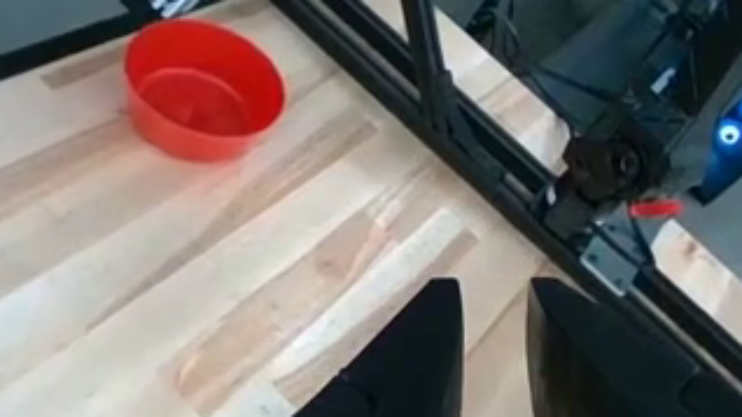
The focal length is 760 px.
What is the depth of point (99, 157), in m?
0.532
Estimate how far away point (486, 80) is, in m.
0.805
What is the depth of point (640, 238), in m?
0.725
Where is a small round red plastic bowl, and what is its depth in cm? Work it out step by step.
Position in the image: (199, 75)
Edge pixels: (129, 89), (283, 89)
Apparent size = 283 − 129 = 154 px
Real size ≈ 11.5 cm
Depth = focal length × real size / apparent size = 760 × 11.5 / 154 = 56.8 cm
